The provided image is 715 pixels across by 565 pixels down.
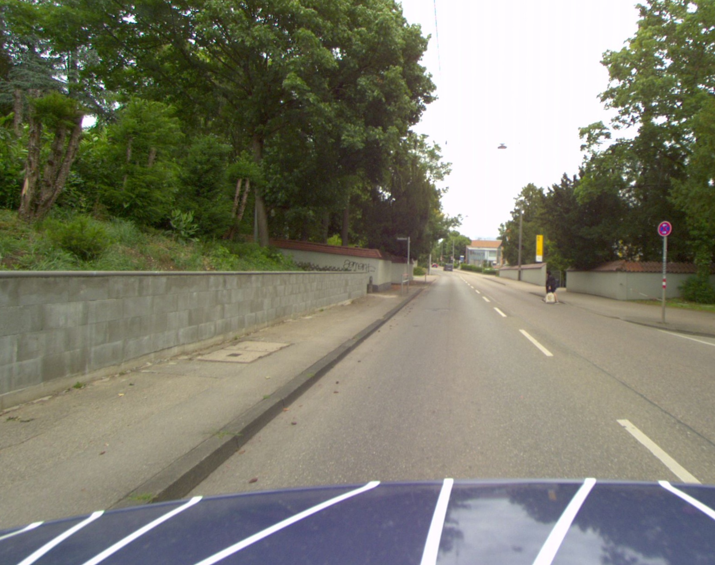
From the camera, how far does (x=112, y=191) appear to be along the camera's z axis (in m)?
10.0

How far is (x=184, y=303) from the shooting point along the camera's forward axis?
693 centimetres

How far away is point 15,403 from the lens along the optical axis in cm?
458

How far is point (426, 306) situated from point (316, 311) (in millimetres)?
5957

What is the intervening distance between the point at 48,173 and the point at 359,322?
7.02 metres

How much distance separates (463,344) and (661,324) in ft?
22.8

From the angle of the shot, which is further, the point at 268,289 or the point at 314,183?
the point at 314,183

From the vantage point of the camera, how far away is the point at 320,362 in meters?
7.06

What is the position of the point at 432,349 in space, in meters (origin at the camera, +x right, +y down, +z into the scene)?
(1.59, 1.35, 8.45)

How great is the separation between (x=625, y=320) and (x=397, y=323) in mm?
7448

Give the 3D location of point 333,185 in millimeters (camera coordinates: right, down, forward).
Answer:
(-737, -3942, 17461)

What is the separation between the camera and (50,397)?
16.2ft

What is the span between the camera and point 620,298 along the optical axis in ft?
61.1

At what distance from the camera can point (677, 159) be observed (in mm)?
20087

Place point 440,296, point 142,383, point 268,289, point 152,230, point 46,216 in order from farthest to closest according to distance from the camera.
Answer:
point 440,296, point 152,230, point 268,289, point 46,216, point 142,383

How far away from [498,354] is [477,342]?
1237 mm

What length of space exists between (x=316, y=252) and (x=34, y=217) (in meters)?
14.8

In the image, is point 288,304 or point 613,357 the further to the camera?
point 288,304

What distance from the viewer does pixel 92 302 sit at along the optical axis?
5.36 meters

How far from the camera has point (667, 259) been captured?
19618 millimetres

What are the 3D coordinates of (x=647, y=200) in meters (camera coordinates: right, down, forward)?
(17.72, -4.98, 22.28)

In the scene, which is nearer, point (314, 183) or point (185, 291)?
point (185, 291)

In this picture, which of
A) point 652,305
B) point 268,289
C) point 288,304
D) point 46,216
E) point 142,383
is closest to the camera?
point 142,383
